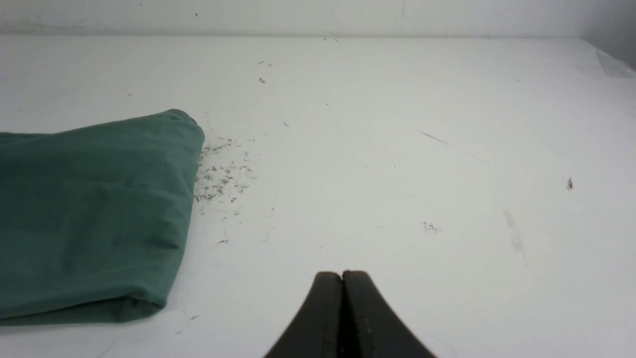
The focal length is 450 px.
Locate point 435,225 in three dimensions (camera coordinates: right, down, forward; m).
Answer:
(0.088, 0.031, 0.368)

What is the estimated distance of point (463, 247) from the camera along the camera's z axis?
34.9 centimetres

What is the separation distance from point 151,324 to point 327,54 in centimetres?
52.9

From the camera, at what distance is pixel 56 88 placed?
545mm

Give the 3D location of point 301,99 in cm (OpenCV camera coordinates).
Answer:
(-3.2, -10.8, 55.4)

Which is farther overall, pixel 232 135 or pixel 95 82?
pixel 95 82

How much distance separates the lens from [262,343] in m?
0.27

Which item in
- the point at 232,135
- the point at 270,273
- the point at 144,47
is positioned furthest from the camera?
the point at 144,47

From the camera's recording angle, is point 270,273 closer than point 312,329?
No

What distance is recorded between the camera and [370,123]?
1.668 ft

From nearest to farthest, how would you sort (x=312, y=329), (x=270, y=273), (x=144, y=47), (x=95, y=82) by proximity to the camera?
(x=312, y=329) < (x=270, y=273) < (x=95, y=82) < (x=144, y=47)

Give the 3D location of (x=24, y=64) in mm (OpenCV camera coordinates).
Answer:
(-409, -166, 609)

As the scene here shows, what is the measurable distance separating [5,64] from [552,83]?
2.458ft

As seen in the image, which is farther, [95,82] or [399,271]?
[95,82]

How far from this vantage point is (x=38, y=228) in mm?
326

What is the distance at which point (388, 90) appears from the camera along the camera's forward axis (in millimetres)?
589

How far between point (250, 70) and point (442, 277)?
1.411 ft

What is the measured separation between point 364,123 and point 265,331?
294 millimetres

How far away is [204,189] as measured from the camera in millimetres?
385

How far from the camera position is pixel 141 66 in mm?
619

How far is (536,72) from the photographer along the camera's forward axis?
0.66 meters

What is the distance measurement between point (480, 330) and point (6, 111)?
52.0 centimetres

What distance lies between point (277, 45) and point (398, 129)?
32.4 cm
